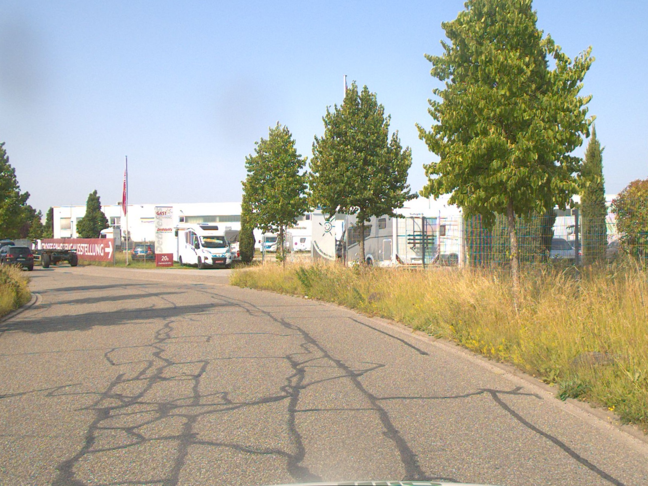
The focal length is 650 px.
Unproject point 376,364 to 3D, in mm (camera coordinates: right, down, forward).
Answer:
(638, 1414, 7982)

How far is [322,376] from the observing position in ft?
23.4

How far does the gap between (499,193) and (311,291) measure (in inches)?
355

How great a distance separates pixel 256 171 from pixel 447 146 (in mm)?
15114

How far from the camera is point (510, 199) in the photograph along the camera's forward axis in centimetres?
1043

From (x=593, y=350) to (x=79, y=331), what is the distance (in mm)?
8691

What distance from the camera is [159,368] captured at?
25.8 ft

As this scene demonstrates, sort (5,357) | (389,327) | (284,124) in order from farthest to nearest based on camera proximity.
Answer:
(284,124) → (389,327) → (5,357)

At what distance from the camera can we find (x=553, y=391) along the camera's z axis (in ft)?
20.9

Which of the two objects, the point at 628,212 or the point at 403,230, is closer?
the point at 628,212

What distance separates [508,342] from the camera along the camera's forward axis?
8.34 metres

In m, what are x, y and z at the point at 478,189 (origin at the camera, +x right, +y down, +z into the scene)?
(2.44, -0.81, 10.22)

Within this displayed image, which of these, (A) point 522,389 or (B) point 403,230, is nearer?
(A) point 522,389

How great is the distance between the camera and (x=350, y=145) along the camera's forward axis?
17.2m

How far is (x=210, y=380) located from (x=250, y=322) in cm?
511

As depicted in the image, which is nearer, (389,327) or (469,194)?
(469,194)

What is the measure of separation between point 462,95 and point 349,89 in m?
8.17

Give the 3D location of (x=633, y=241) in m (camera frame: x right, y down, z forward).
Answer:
(5.96, -0.03, 12.33)

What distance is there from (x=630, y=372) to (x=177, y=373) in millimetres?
4727

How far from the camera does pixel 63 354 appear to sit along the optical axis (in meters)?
9.12

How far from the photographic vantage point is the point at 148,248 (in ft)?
162

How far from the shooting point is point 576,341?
297 inches

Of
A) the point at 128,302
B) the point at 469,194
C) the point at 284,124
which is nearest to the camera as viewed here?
the point at 469,194
